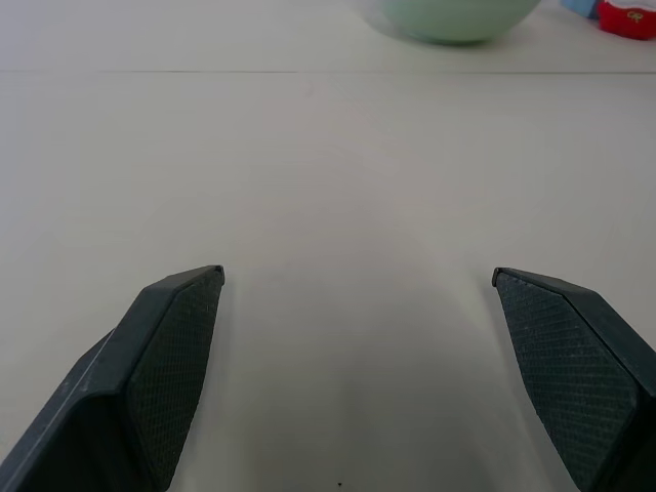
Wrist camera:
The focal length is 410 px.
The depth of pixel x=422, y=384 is 9.4 centimeters.
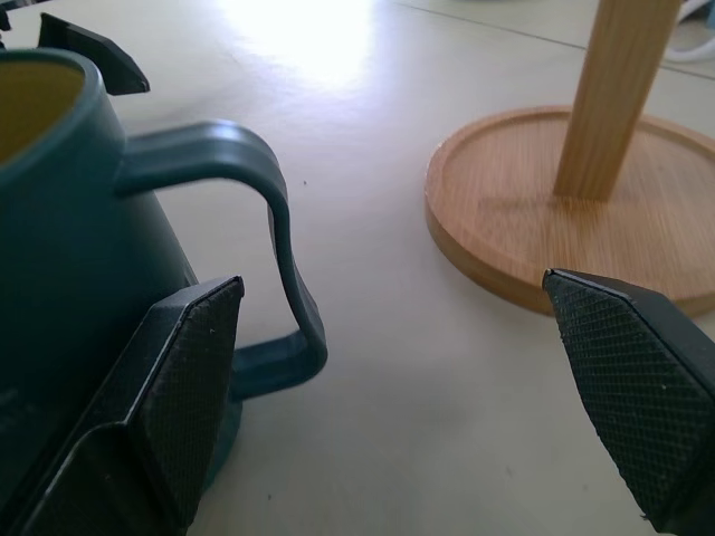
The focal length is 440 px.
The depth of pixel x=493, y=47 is 32.3 centimeters.
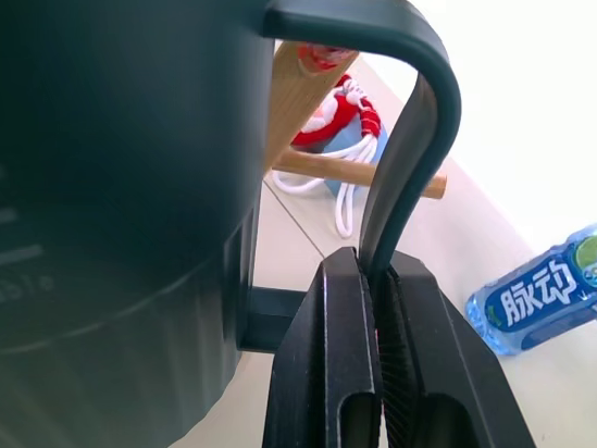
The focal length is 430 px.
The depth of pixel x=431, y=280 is 7.6 centimeters.
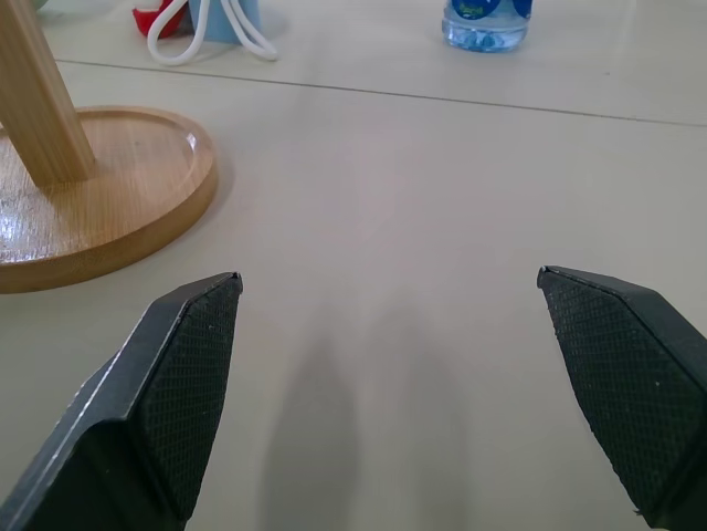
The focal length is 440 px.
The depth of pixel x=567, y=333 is 9.0 centimeters.
